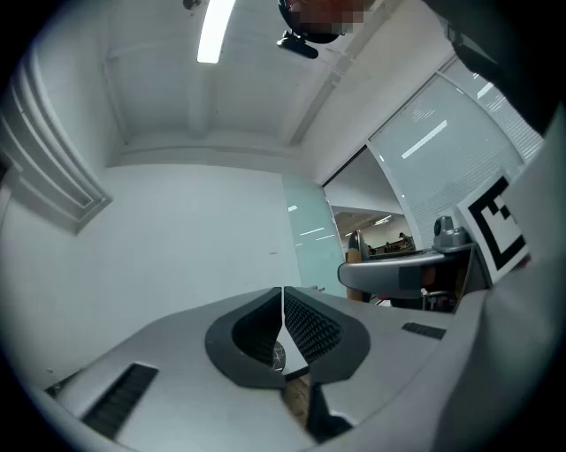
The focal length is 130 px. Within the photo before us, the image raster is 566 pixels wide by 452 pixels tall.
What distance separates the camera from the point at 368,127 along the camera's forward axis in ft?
4.011

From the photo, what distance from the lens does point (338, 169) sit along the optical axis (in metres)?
1.819

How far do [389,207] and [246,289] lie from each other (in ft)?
14.727

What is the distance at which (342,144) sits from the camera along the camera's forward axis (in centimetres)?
162.8

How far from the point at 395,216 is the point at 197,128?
5759mm

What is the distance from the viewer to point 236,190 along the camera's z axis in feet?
4.782

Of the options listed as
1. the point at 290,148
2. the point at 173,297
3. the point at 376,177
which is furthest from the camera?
the point at 376,177

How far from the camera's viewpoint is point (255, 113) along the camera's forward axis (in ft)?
5.767

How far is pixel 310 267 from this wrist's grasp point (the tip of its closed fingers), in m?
1.485

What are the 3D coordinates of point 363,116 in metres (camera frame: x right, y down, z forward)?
(1.010, -1.346, 1.250)

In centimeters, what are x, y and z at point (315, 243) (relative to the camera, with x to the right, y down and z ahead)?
(41.4, 24.0, 163.3)

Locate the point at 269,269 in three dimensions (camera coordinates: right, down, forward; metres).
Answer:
(-0.129, 0.459, 1.295)

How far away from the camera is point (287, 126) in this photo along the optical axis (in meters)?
1.997

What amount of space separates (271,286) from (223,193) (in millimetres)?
1103

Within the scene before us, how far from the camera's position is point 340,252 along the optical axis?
1744 mm

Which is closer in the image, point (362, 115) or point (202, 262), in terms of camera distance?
point (202, 262)

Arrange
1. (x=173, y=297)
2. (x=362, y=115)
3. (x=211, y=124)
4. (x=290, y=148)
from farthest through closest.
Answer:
(x=290, y=148)
(x=211, y=124)
(x=362, y=115)
(x=173, y=297)

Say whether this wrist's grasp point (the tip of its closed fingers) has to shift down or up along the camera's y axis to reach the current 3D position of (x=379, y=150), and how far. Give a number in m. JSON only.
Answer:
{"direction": "up", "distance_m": 0.839}

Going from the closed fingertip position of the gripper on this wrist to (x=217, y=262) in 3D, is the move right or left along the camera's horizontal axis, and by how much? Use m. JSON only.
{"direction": "left", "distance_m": 0.601}

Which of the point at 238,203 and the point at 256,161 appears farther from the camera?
the point at 256,161

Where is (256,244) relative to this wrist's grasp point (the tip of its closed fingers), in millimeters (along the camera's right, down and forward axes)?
(-265, 160, 1226)

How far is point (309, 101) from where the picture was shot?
5.241 feet

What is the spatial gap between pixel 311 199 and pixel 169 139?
7.602 feet

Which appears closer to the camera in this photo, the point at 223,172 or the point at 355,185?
the point at 223,172

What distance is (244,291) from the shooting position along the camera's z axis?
3.696ft

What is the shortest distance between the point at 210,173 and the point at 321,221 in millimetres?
1536

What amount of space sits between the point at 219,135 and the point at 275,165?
3.408 feet
